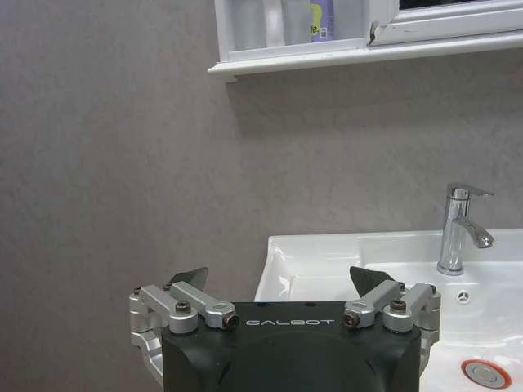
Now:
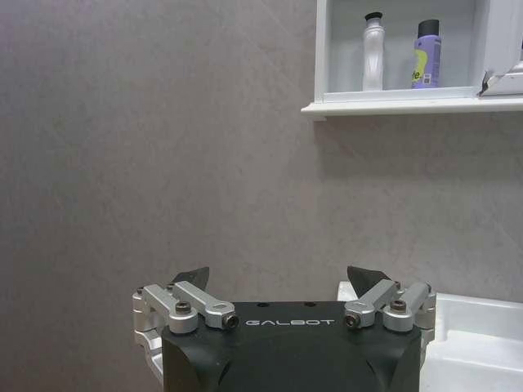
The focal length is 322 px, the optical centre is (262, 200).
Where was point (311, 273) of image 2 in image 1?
[242, 233]
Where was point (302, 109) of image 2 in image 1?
[209, 69]
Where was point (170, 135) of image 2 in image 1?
[76, 109]
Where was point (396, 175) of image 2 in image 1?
[309, 130]
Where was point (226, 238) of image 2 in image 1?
[154, 210]
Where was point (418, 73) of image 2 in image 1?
[316, 27]
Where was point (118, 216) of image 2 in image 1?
[31, 203]
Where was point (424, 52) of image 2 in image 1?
[319, 6]
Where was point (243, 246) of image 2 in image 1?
[172, 216]
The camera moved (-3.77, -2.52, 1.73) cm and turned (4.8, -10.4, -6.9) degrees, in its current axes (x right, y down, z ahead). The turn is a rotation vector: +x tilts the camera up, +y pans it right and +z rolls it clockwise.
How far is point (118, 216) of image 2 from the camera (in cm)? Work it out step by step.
In image 1: (31, 203)
Lens distortion: small
Without the rotation = (31, 203) rotated by (-4.8, 10.4, 6.9) degrees = (109, 207)
Disparity in x = 109 - 118 = -9 px, too small to triangulate
Estimated depth ~ 93.9 cm
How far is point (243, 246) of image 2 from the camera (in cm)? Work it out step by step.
In image 1: (172, 216)
Lens distortion: small
Without the rotation = (172, 216) rotated by (-4.8, 10.4, 6.9) degrees = (229, 235)
Disparity in x = 229 - 243 = -14 px
Pixels from centre = 229 - 262 = -33 px
Depth = (focal length * move right - pixels from centre * move ahead) / disparity = (322 * (-3.77) - (-33) * 1.73) / (-14) = (-1213.94 - (-57.09)) / (-14) = -1156.85 / (-14) = 82.6 cm
